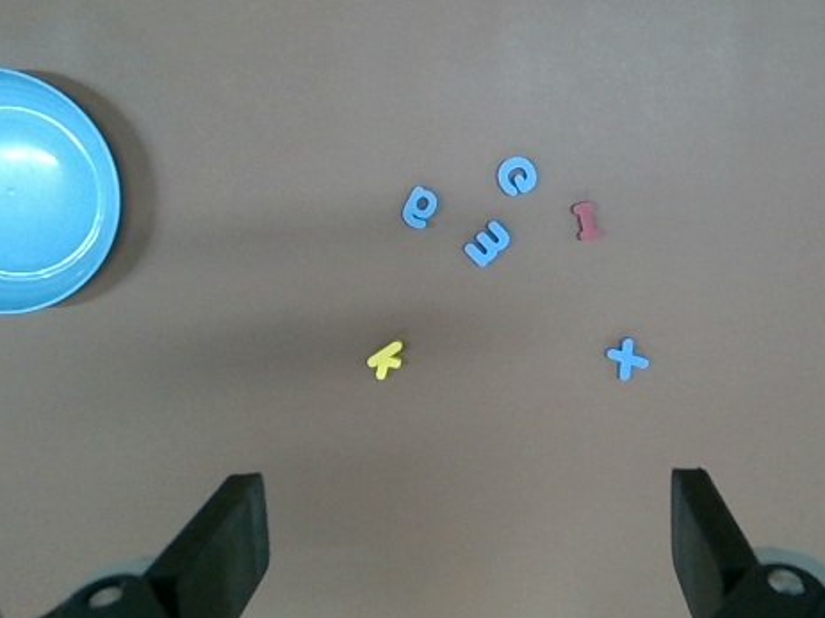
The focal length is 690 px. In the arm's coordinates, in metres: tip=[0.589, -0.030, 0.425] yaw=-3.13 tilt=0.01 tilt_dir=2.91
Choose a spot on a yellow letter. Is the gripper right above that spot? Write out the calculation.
Yellow letter: at (383, 362)
Going straight down, the gripper lands at: (491, 242)
Gap right in the picture ≈ -0.092 m
Gap up in the picture ≈ -0.102 m
Picture right, in the arm's axes = (cos(yaw), sin(yaw)) = (cos(-3.13), sin(-3.13)) = (-1.000, -0.012)
Picture up, in the arm's axes = (-sin(yaw), cos(yaw)) = (0.012, -1.000)
Move = gap right × picture right + gap up × picture up = -0.092 × (-1.000, -0.012) + (-0.102) × (0.012, -1.000) = (0.091, 0.103) m
New position = tip + move = (0.589, -0.030) + (0.091, 0.103) = (0.680, 0.073) m
Distance to move = √(0.091² + 0.103²) = 0.137 m
Lined up (within 0.02 m)? 0.137 ≥ 0.02, so no
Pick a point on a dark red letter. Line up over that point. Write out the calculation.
Dark red letter: at (587, 223)
Going straight down, the gripper lands at: (491, 242)
Gap right in the picture ≈ 0.081 m
Gap up in the picture ≈ 0.015 m
Picture right, in the arm's axes = (cos(yaw), sin(yaw)) = (cos(-3.13), sin(-3.13)) = (-1.000, -0.012)
Picture up, in the arm's axes = (-sin(yaw), cos(yaw)) = (0.012, -1.000)
Move = gap right × picture right + gap up × picture up = 0.081 × (-1.000, -0.012) + 0.015 × (0.012, -1.000) = (-0.081, -0.016) m
New position = tip + move = (0.589, -0.030) + (-0.081, -0.016) = (0.508, -0.046) m
Distance to move = √((-0.081)² + (-0.016)²) = 0.083 m
Already lined up (within 0.02 m)? 0.083 ≥ 0.02, so no
